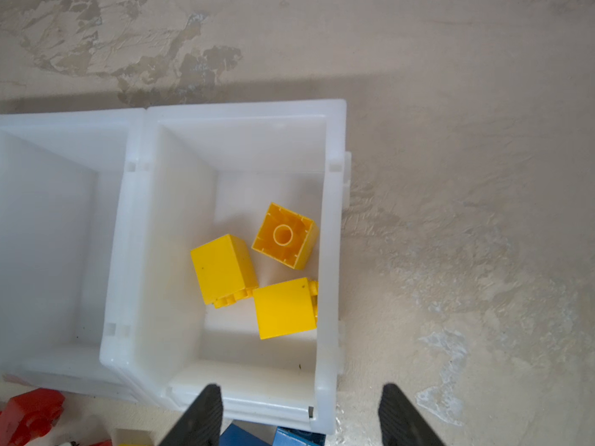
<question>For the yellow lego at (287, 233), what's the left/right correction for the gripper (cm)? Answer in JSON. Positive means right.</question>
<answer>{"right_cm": -0.7}</answer>
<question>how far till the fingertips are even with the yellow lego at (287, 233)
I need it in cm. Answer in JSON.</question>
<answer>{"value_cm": 11.5}</answer>
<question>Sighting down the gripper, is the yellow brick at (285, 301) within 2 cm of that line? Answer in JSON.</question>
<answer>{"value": false}</answer>
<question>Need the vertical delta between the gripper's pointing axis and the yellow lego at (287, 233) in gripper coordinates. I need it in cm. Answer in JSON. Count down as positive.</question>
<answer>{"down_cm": -0.4}</answer>
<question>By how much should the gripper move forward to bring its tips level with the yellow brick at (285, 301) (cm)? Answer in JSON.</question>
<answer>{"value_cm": 9.2}</answer>
